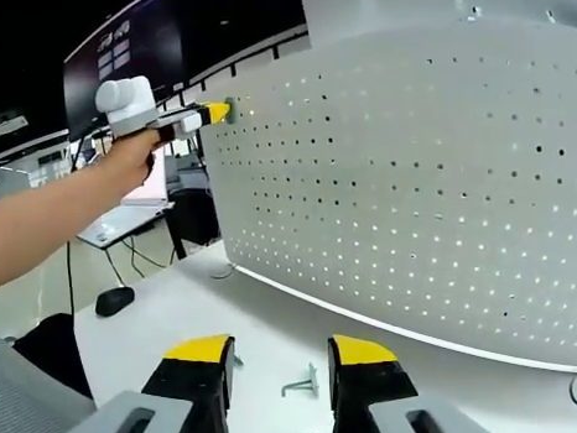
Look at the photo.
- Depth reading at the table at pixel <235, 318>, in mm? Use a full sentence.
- The table at pixel <235, 318> is at a depth of 402 millimetres.
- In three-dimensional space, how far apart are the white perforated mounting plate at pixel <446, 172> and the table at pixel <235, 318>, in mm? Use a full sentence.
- Measured point to point, the white perforated mounting plate at pixel <446, 172> and the table at pixel <235, 318> are 367 millimetres apart.
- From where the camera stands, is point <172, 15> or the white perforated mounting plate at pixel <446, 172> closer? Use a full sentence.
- Checking point <172, 15> against the white perforated mounting plate at pixel <446, 172>, the one with less depth is the white perforated mounting plate at pixel <446, 172>.
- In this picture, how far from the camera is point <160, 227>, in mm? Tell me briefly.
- Point <160, 227> has a depth from the camera of 3464 millimetres.
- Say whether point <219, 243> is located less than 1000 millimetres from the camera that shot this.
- Yes
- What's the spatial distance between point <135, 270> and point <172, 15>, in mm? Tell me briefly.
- The straight-line distance between point <135, 270> and point <172, 15> is 2443 millimetres.
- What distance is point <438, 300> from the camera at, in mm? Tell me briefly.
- Point <438, 300> has a depth from the camera of 263 millimetres.
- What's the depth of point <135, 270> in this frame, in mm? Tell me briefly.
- The range from the camera to point <135, 270> is 2275 millimetres.
